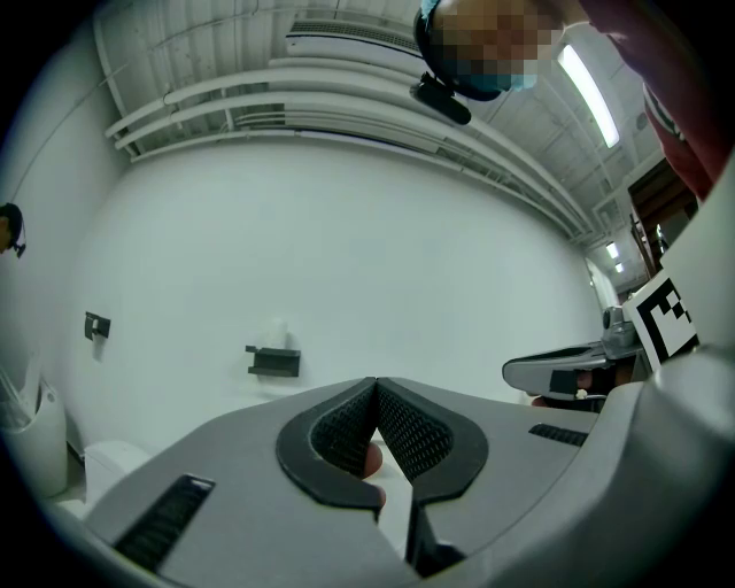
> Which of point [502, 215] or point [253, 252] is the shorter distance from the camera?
Point [253, 252]
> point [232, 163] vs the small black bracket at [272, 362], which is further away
Point [232, 163]
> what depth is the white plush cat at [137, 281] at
White plush cat not visible
